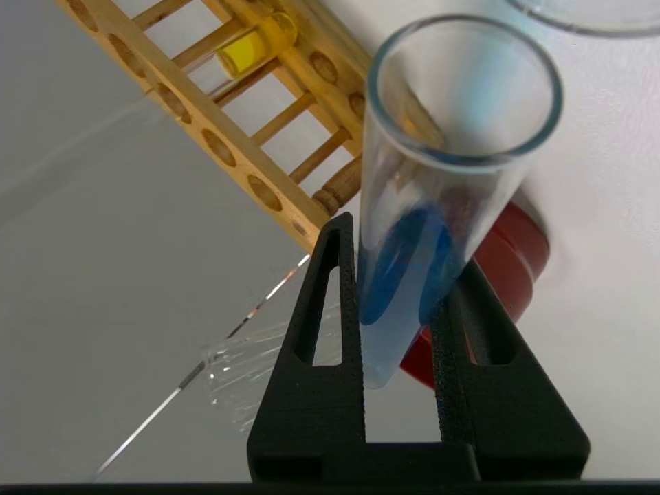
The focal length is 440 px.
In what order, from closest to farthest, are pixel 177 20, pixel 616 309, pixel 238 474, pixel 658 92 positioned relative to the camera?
pixel 658 92
pixel 616 309
pixel 177 20
pixel 238 474

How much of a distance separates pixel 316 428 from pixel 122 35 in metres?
0.190

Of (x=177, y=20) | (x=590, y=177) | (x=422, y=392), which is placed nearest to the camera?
(x=590, y=177)

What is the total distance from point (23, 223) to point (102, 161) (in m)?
0.079

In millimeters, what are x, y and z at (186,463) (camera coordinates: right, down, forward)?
(-120, 181, 378)

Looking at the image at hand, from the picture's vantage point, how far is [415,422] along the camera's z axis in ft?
1.423

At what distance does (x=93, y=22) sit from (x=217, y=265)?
0.770 feet

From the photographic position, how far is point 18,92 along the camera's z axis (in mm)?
385

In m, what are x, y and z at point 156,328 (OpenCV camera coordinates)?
(-0.148, 0.070, 0.387)

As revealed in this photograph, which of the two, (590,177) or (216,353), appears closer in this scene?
(590,177)

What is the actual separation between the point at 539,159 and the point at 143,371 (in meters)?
0.343

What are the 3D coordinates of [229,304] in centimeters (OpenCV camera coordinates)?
(-8.9, 5.2, 40.5)

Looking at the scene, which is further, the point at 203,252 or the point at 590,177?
the point at 203,252

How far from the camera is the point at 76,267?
1.241 ft

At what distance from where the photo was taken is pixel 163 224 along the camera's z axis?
0.400 meters

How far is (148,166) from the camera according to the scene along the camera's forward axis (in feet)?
1.323

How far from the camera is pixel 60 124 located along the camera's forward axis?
1.277 ft

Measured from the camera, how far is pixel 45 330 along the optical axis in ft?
1.202

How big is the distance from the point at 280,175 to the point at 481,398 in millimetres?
145

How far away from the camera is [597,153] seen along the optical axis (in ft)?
0.567

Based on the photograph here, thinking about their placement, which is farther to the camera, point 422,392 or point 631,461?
point 422,392

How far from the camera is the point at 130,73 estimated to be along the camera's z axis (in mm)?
220

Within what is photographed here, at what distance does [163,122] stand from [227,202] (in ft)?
0.304
